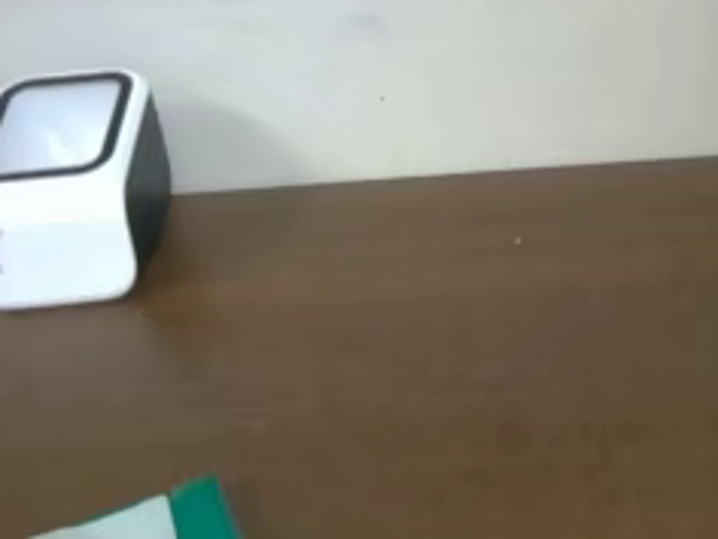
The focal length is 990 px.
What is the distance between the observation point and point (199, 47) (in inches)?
24.40

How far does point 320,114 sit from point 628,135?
19.2 cm

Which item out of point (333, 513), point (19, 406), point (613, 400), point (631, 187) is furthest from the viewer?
point (631, 187)

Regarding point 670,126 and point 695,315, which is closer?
point 695,315

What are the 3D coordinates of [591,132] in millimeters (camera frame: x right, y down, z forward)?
(146, -86, 604)

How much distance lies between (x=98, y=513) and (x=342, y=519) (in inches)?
3.76

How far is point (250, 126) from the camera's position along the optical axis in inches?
25.19

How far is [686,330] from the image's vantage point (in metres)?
0.436

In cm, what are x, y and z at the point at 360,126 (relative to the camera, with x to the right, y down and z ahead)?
(0.3, -8.9, 62.8)

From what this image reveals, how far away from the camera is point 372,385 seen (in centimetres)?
44.3

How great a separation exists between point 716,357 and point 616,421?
6.4cm

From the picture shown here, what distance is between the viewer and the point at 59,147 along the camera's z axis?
1.839 feet

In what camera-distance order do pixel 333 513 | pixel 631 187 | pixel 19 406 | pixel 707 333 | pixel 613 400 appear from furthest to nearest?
pixel 631 187, pixel 19 406, pixel 707 333, pixel 613 400, pixel 333 513

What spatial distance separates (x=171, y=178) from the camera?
0.666m

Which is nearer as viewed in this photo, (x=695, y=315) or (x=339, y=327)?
(x=695, y=315)

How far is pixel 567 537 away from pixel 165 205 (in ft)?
1.212

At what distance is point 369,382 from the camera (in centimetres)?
44.6

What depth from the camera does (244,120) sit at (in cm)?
63.8

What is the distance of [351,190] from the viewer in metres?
0.639

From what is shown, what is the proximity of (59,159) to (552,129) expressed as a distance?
280 mm

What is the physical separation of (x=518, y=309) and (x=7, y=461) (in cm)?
23.1

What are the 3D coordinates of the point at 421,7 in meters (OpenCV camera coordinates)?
(0.038, -0.153, 0.583)
